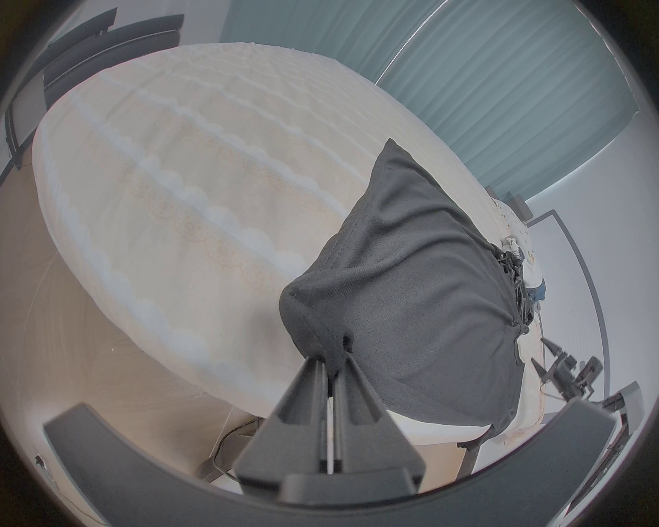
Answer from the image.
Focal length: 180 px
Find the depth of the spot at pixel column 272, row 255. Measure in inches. ~4.6 inches
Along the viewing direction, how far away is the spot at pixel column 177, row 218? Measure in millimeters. ~92 millimeters
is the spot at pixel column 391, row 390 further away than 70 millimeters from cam yes
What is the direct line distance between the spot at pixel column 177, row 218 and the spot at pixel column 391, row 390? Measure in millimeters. ~199 millimeters
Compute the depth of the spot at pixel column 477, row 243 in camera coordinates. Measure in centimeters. ~30.8 centimeters
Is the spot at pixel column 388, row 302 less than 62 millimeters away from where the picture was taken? no
